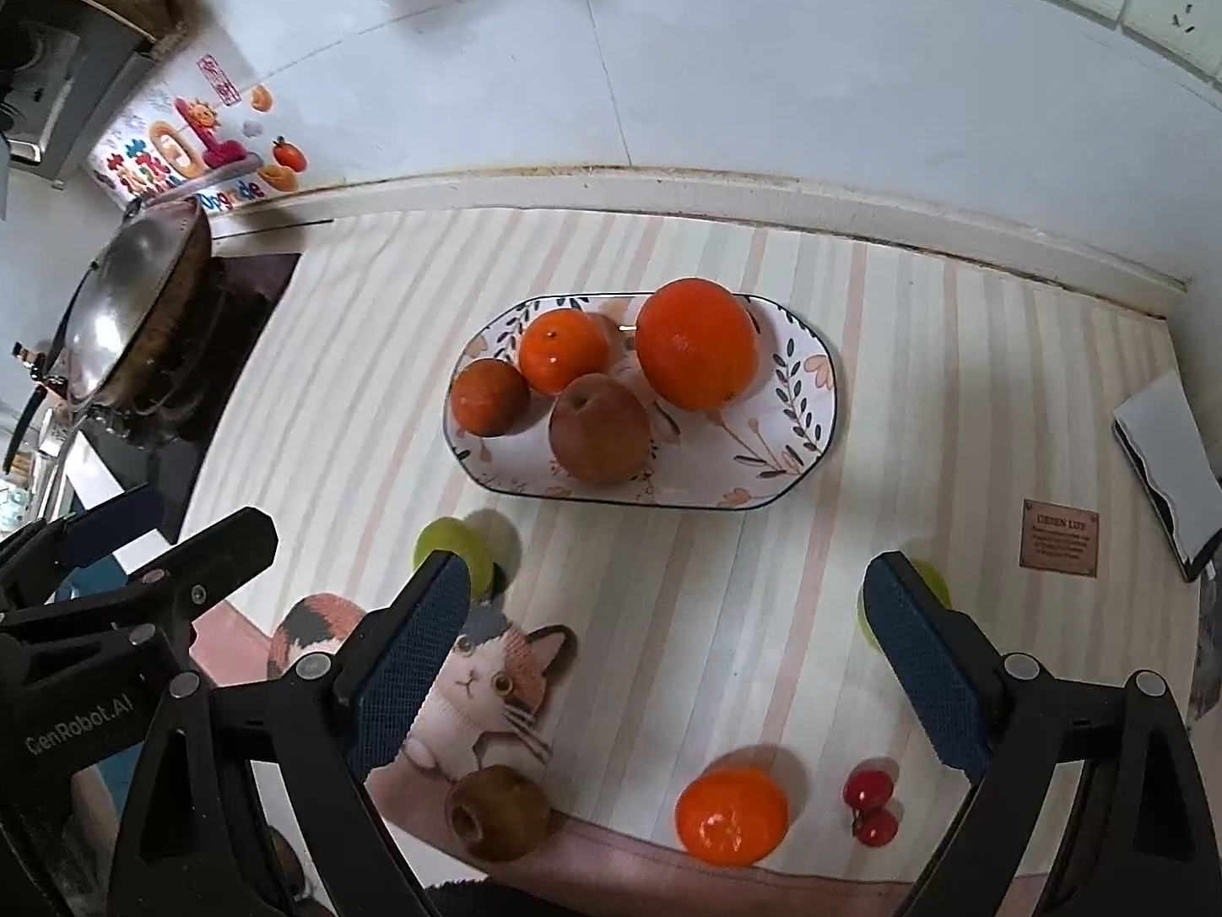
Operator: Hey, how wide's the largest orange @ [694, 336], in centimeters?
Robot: 7.4
